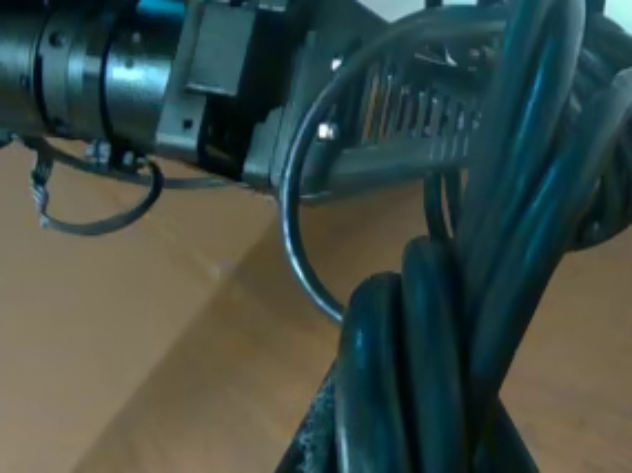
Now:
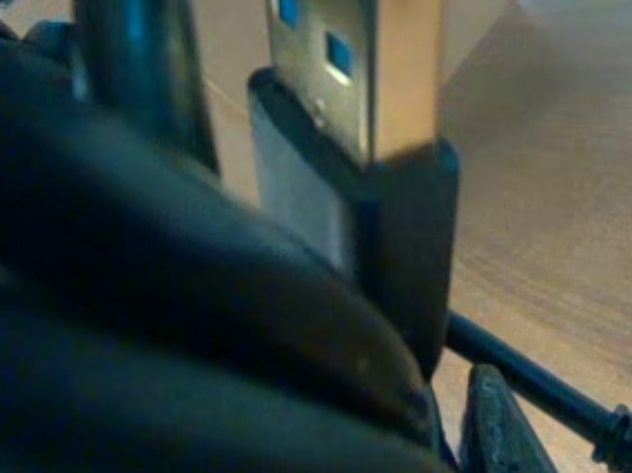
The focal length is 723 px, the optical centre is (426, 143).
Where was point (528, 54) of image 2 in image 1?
hidden
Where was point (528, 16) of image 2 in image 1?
hidden
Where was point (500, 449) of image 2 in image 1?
on the gripper
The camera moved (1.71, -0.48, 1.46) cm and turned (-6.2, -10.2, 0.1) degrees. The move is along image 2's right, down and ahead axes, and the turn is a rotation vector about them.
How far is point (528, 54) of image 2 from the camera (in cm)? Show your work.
In image 1: hidden, so can't triangulate
Depth by eye ≈ 96.6 cm
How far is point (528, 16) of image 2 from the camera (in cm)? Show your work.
In image 1: hidden, so can't triangulate
Depth by eye ≈ 105.1 cm
